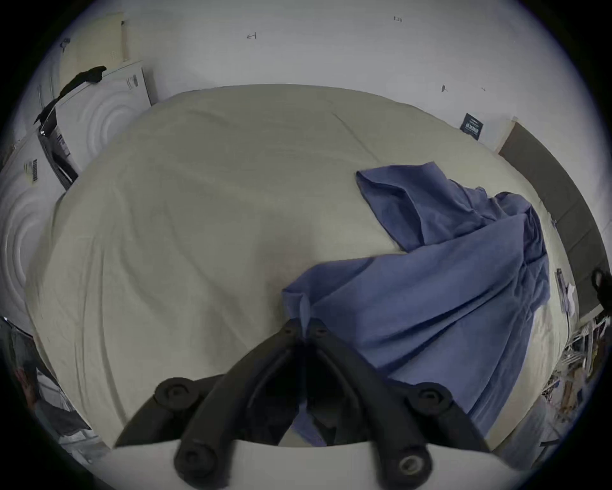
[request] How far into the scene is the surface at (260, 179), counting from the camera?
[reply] 7.6 in.
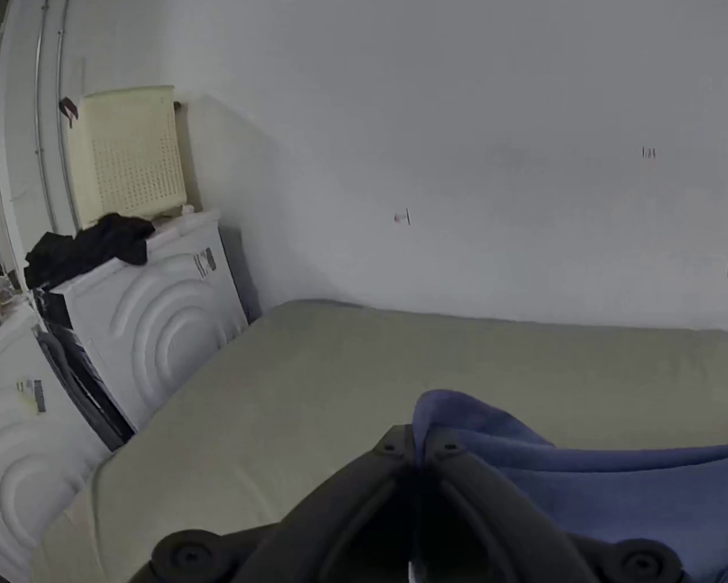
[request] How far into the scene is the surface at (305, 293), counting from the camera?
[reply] 44.2 in.
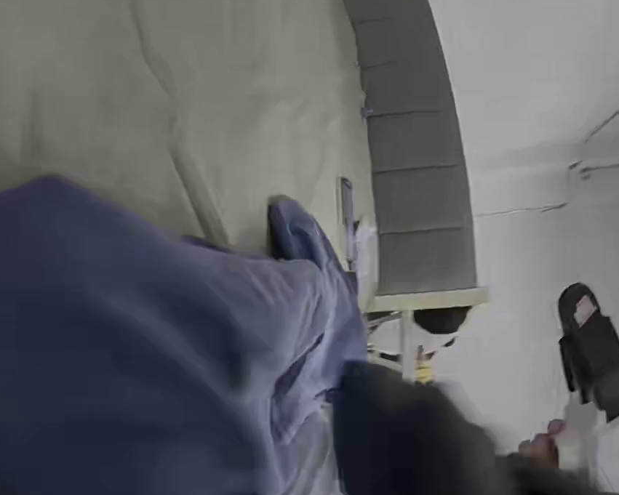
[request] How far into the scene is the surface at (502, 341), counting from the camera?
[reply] 151.0 in.
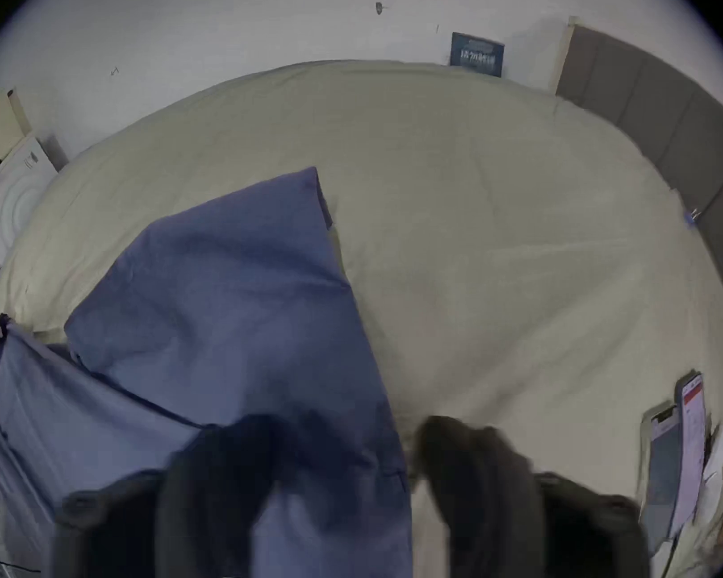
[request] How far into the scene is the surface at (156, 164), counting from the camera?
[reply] 8.2 in.
